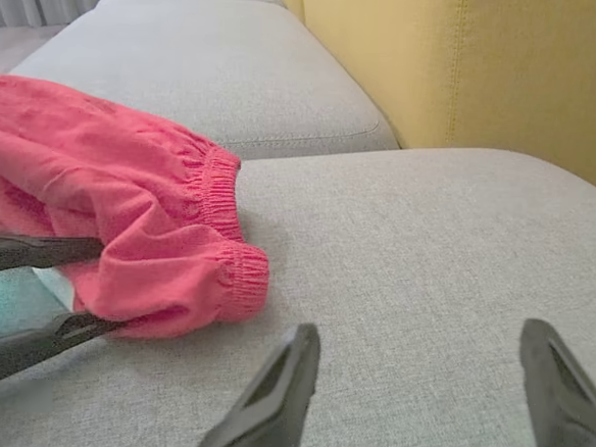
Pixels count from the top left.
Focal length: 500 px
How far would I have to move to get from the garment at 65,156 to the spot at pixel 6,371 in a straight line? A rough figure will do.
Roughly 4 in

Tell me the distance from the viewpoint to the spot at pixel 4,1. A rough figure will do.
Roughly 135 in

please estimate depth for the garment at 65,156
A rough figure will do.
Roughly 11 in

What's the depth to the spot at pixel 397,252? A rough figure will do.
Roughly 12 in

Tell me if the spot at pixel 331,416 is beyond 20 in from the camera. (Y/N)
N

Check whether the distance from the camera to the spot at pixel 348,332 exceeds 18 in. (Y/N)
N

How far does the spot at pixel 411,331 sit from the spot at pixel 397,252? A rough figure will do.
Roughly 3 in

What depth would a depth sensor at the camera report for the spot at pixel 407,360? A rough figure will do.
Roughly 9 in

